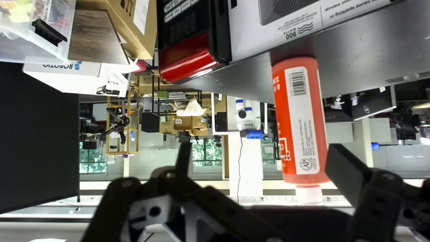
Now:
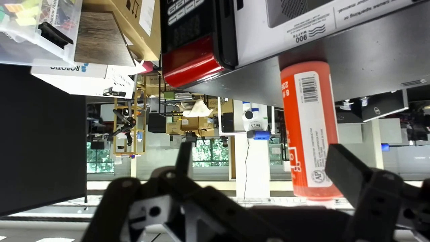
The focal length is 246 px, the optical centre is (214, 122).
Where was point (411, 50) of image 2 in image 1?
[392, 48]
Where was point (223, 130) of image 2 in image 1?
[216, 129]
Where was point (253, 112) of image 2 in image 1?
[246, 111]
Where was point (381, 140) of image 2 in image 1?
[371, 140]
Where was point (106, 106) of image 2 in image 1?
[99, 106]
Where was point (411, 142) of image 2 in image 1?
[400, 141]
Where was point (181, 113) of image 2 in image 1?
[175, 112]
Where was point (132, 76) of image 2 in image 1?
[126, 75]
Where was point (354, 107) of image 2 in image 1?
[345, 106]
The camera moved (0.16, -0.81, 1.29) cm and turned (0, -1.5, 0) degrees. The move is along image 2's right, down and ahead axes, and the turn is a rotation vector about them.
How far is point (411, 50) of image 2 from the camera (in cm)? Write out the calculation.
Match in image 1: (392, 48)
Lens distortion: small
Corrected for the turn = (392, 48) rotated by (0, 1.5, 0) degrees = (402, 47)
Shift in x = 402 − 411 = -9 px, too small to triangulate
Depth by eye ≈ 23.6 cm
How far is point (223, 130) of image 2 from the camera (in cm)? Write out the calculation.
Match in image 1: (216, 129)
Lens distortion: small
Corrected for the turn = (216, 129) rotated by (0, 1.5, 0) degrees = (222, 129)
Shift in x = 222 − 223 = -1 px, too small to triangulate
Depth by eye ≈ 367.7 cm
